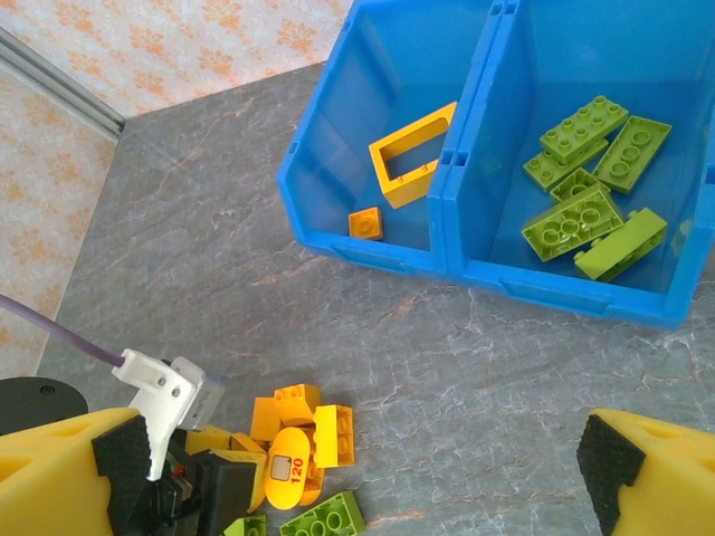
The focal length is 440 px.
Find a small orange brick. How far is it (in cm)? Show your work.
Position in the image: (365, 223)
Opposite edges: (348, 225), (381, 222)
Size in the image = √((381 - 348)² + (225 - 222)²) = 33 px
Actual size ≈ 3.4 cm
Depth = focal length · actual size / size in the image = 440 · 3.4 / 33 = 45.3 cm
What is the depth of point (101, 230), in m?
0.666
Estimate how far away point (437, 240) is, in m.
0.323
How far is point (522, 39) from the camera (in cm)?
34.9
